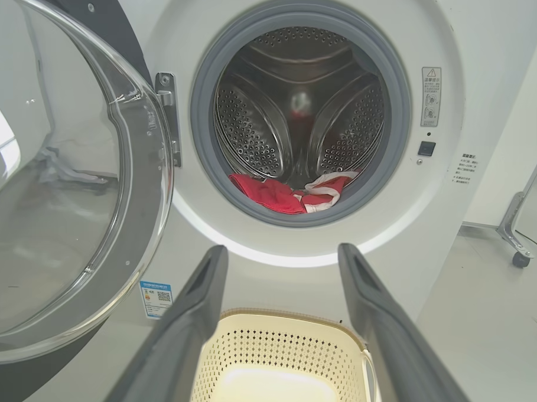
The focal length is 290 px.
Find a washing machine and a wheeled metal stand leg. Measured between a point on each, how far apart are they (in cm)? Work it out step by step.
Washing machine: pixel (79, 144), depth ~ 26.1 cm
Wheeled metal stand leg: pixel (523, 255), depth ~ 93.6 cm
Difference in the image plane ~ 103.4 cm
Depth difference = 93.6 - 26.1 = 67.5 cm
Total distance = sqrt(difference in the image plane**2 + depth difference**2) = sqrt(103.4**2 + 67.5**2) = 123.5 cm
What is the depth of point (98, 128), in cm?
27.2
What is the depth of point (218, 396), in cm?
48.5
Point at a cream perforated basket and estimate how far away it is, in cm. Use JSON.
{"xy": [284, 362], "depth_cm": 52.2}
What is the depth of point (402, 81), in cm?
36.5
